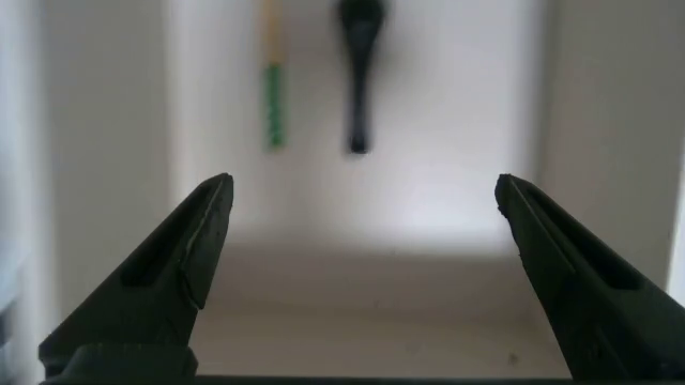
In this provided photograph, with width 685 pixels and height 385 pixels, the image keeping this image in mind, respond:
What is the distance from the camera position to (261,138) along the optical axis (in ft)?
1.052

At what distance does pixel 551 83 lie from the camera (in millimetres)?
293

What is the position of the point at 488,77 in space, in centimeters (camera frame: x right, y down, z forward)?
(13.1, -10.1, 30.8)

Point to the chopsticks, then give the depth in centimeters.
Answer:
[274, 102], 31.4 centimeters

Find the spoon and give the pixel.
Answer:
[359,64]

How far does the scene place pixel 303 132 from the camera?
0.320 m

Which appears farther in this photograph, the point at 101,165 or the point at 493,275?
the point at 493,275

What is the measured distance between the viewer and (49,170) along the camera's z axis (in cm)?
20.1

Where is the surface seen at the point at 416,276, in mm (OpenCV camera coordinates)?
(73, 82, 336)

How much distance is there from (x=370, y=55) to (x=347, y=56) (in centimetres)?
2.2

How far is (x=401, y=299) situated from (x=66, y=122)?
0.982ft

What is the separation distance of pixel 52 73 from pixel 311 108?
0.596 feet

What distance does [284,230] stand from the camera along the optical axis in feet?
1.094

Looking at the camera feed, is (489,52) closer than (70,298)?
No

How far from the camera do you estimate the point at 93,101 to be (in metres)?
0.232

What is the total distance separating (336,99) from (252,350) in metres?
0.227

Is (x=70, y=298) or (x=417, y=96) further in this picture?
(x=417, y=96)

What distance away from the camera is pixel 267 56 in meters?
0.310

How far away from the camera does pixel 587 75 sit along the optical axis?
9.85 inches
